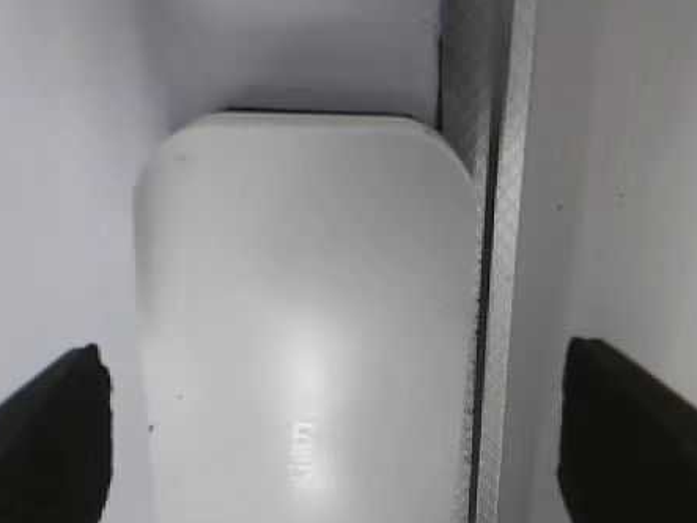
how far is it pixel (587, 301) to pixel (532, 418)
In cm, please. Answer: 3.7 cm.
Camera-to-pixel (87, 208) range? In cm, please. Answer: 18.5 cm.
For this image, is the camera closer to pixel (532, 418) or not, when compared with pixel (590, 117)? Answer: No.
distance pixel (590, 117) and pixel (87, 208)
In cm, please. Answer: 12.0 cm.
Tell me which of pixel (603, 41) and pixel (587, 301) sits nearer to the lens. Answer: Pixel (603, 41).
